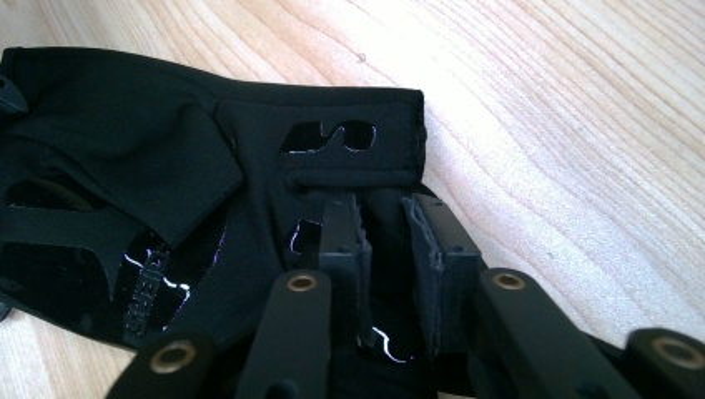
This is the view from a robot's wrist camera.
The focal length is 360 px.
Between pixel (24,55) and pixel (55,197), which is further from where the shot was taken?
Pixel (24,55)
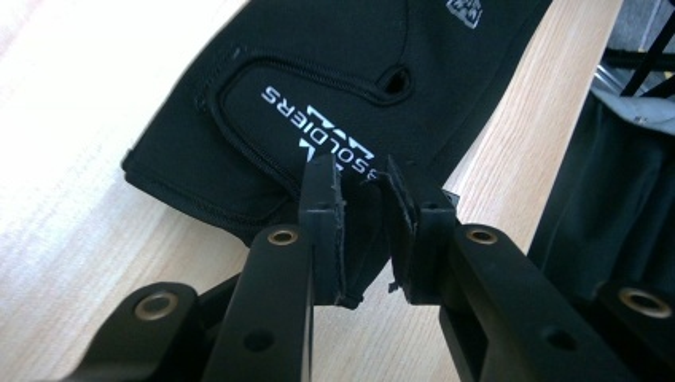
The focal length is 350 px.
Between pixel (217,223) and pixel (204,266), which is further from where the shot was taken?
Pixel (204,266)
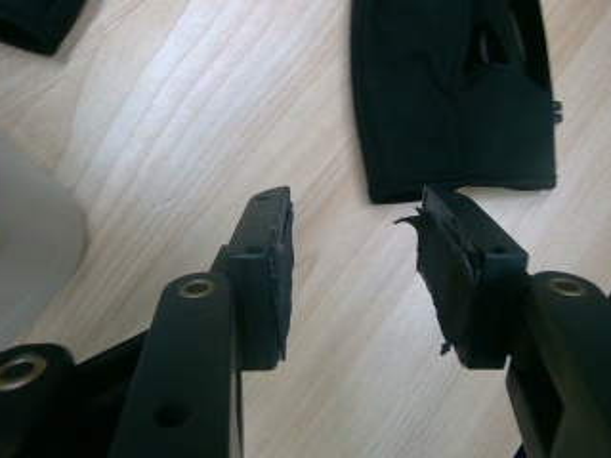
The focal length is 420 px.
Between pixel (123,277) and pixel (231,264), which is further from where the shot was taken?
Pixel (123,277)
